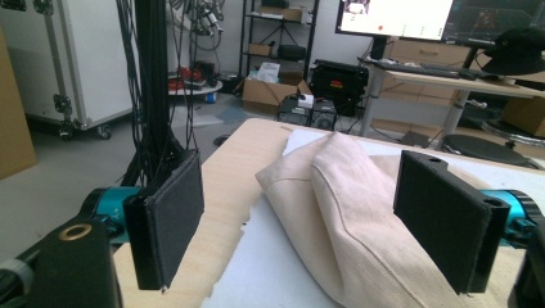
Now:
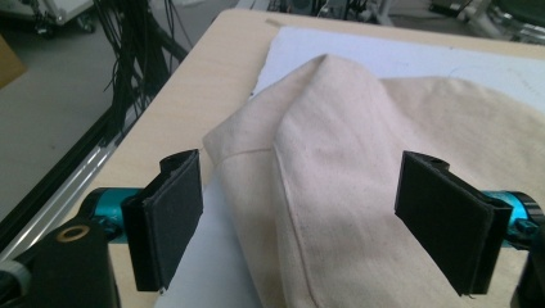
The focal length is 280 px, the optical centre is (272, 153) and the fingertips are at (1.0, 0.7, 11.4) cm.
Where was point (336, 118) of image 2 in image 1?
[347, 157]
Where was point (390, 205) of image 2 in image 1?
[388, 206]
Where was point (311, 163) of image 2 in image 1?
[337, 171]
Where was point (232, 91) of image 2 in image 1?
[261, 163]
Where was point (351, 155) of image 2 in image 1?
[358, 174]
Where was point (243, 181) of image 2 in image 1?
[288, 192]
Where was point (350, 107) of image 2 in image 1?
[354, 153]
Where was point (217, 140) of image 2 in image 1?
[267, 173]
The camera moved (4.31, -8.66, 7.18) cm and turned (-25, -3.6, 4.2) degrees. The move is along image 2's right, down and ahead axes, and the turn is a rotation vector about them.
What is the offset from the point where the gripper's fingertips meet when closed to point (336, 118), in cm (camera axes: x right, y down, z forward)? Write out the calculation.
In image 1: (347, 157)
Lens distortion: small
Without the rotation = (347, 157) rotated by (25, 3.6, -4.2) degrees = (370, 19)
Parallax in y = 19 - 118 = -99 px
Pixels from centre = 19 - 153 = -134 px
Depth = (focal length · move down - pixels from centre · move ahead) / parallax = (280 · (-8.66) - (-134) · 7.18) / (-99) = (-2424.8 - (-962.12)) / (-99) = -1462.68 / (-99) = 14.8 cm
Right of the camera = (x - centre x) · depth / focal length = (336 - 272) · 14.8 / 280 = 3.4 cm
Down from the camera = (y - centre y) · depth / focal length = (118 - 153) · 14.8 / 280 = -1.9 cm
Offset = (right, down, depth) - fingertips = (3.4, -1.9, 14.8) - (1.0, 0.7, 11.4) = (2.4, -2.6, 3.4) cm
Would closing now pinch that exact spot? no
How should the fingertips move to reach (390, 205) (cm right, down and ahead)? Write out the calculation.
In image 1: (388, 206)
Lens distortion: small
Without the rotation = (388, 206) rotated by (25, 3.6, -4.2) degrees = (411, 72)
Parallax in y = 72 - 205 = -133 px
Pixels from centre = 72 - 153 = -81 px
Depth = (focal length · move down - pixels from centre · move ahead) / parallax = (280 · (-8.66) - (-81) · 7.18) / (-133) = (-2424.8 - (-581.58)) / (-133) = -1843.22 / (-133) = 13.9 cm
Right of the camera = (x - centre x) · depth / focal length = (390 - 272) · 13.9 / 280 = 5.9 cm
Down from the camera = (y - centre y) · depth / focal length = (205 - 153) · 13.9 / 280 = 2.6 cm
Offset = (right, down, depth) - fingertips = (5.9, 2.6, 13.9) - (1.0, 0.7, 11.4) = (4.9, 1.9, 2.5) cm
Would closing now pinch that exact spot? no
